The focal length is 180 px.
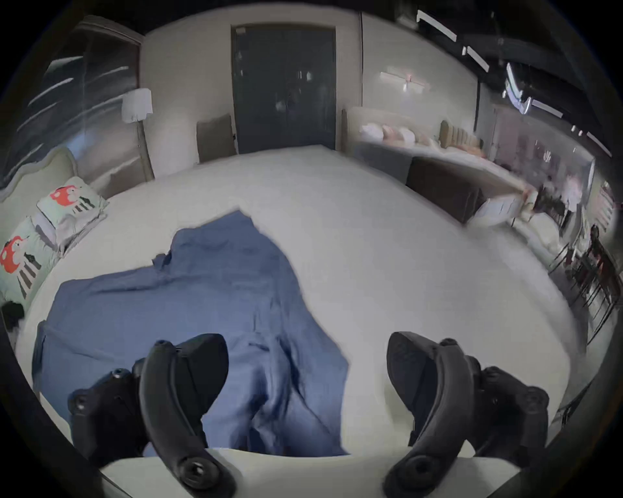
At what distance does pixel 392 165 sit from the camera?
164.4cm

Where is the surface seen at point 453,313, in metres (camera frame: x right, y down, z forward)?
(0.186, 0.084, 0.186)

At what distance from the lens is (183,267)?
23.7 cm

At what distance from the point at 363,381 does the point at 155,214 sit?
2.041 feet

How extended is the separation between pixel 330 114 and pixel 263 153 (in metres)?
1.974

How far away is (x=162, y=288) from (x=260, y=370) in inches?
7.56

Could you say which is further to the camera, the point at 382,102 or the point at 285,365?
the point at 382,102

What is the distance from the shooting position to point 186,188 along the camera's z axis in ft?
1.897

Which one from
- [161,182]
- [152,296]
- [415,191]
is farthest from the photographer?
[415,191]

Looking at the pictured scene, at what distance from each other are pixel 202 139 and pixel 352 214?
1.854 meters

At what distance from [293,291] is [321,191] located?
13.08 inches

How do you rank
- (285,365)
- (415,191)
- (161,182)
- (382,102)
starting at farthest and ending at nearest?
(382,102) > (415,191) > (161,182) > (285,365)

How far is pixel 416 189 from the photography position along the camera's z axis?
4.560 feet

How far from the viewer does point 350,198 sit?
1.435ft

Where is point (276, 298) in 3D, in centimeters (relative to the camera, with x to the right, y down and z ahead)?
(-4.0, 5.6, 20.5)

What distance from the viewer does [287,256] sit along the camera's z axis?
10.63 inches

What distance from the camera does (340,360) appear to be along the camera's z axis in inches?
5.92

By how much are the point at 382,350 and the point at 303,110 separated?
286.4 centimetres

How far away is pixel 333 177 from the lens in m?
0.570

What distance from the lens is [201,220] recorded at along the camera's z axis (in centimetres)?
36.3

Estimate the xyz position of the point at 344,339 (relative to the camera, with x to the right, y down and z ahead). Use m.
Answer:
(0.034, 0.092, 0.173)

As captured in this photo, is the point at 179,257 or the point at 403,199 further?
the point at 403,199

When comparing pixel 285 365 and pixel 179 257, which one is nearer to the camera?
pixel 285 365
